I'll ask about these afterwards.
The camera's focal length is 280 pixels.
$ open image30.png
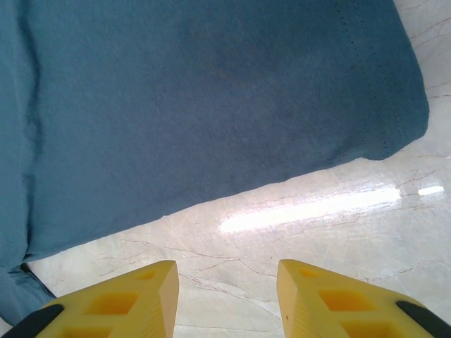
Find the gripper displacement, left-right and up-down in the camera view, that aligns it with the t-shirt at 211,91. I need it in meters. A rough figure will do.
Left 0.01m; up 0.04m.
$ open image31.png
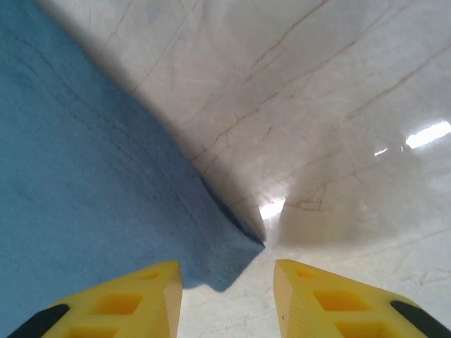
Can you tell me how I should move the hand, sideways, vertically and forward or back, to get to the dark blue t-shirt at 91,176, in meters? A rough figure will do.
Left 0.05m; up 0.03m; forward 0.02m.
